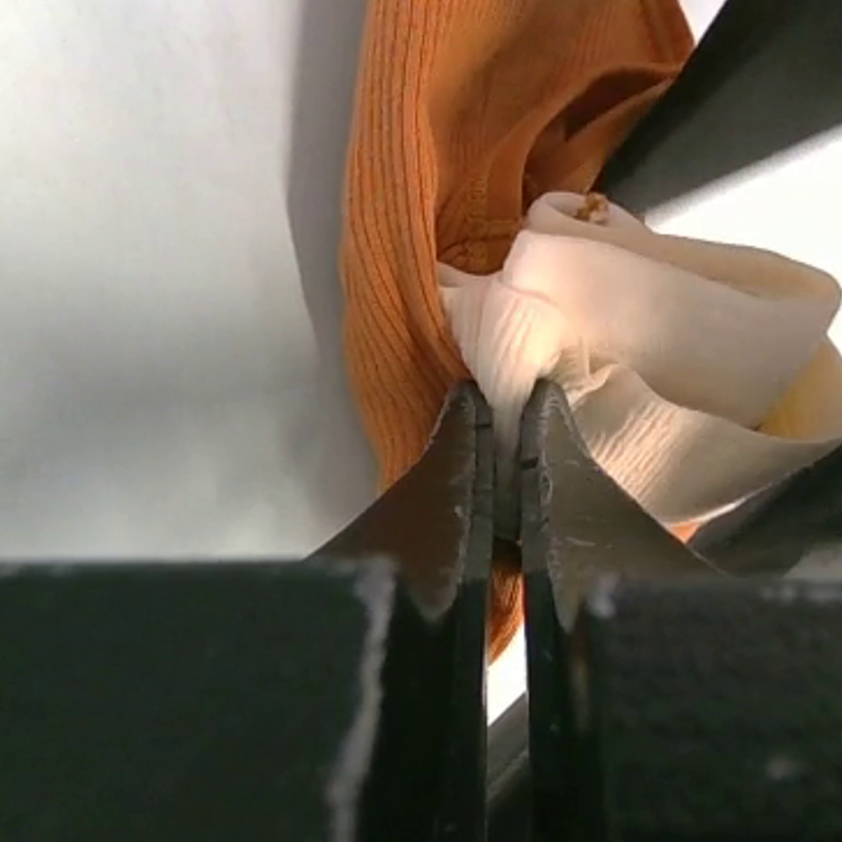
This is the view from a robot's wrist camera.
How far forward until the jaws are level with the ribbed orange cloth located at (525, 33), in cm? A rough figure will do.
It's 6 centimetres.
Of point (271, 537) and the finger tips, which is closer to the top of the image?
The finger tips are closer to the top edge than point (271, 537).
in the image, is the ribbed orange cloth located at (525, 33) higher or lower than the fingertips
In the image, the ribbed orange cloth located at (525, 33) appears higher than the fingertips.
